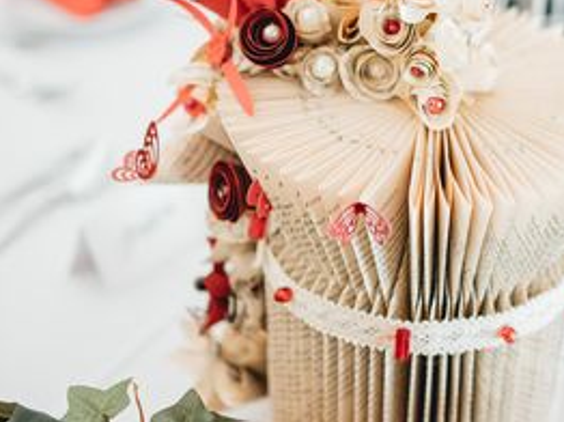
Prompt: What is the distance between the lace ribbon at (414,328) and the folded book centerpiece at (386,113), measured point to point (centimetres)?
Response: 10.0 cm.

Prompt: What does the lace ribbon at (414,328) measure across (centimetres)?
Response: 1.6 cm.

